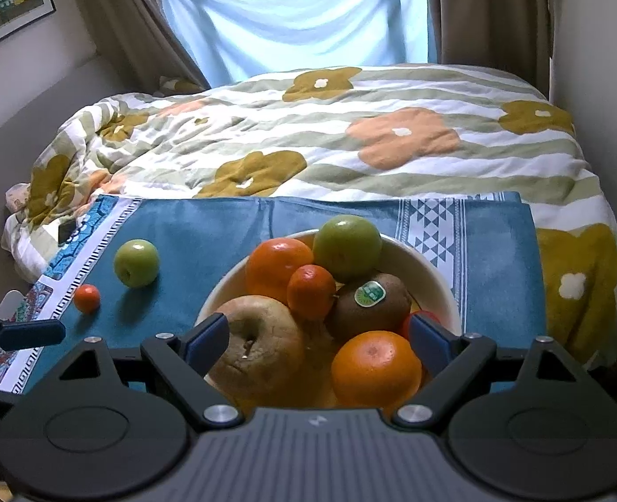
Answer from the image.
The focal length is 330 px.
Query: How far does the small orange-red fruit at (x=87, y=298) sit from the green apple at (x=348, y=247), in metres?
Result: Approx. 0.306 m
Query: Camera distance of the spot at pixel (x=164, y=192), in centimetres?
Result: Approx. 87.4 cm
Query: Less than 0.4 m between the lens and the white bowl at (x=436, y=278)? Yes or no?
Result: Yes
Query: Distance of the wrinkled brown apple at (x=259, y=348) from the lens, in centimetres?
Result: Approx. 19.7 cm
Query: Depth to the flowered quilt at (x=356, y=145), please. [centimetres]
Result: Approx. 76.5 cm
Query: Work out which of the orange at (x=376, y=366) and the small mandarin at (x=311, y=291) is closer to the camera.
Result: The orange
